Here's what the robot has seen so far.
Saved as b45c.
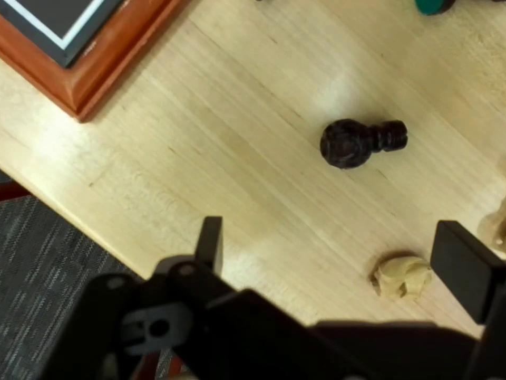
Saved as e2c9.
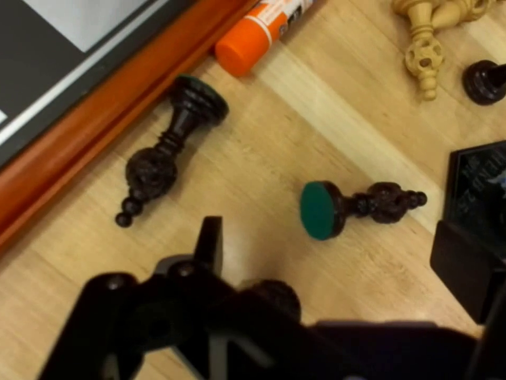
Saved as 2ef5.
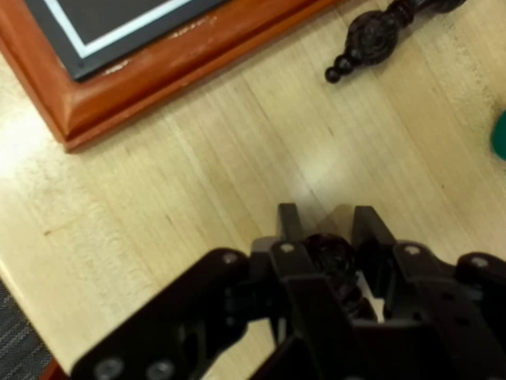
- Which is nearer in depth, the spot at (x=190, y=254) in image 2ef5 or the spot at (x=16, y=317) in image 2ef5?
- The spot at (x=190, y=254) in image 2ef5 is closer.
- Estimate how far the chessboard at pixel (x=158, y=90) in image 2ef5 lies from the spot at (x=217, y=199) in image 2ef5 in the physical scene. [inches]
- Looks like 2.0 inches.
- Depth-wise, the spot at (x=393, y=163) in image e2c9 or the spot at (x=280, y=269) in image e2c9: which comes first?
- The nearer one is the spot at (x=280, y=269) in image e2c9.
